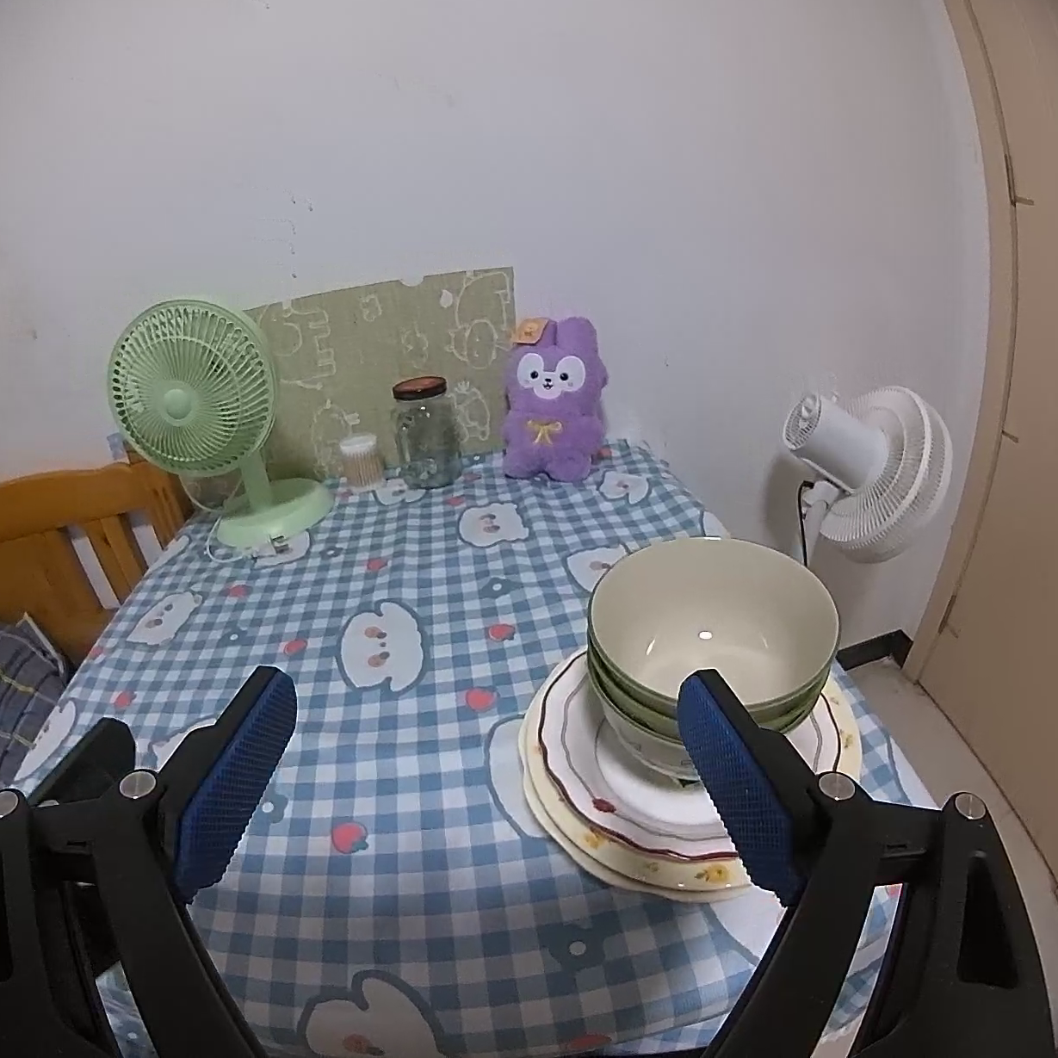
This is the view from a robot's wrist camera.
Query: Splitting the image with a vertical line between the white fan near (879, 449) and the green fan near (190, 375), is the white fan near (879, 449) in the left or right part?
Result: Right.
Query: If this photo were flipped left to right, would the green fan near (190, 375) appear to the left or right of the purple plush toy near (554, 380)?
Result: Right.
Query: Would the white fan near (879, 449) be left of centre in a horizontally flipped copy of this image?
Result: Yes.
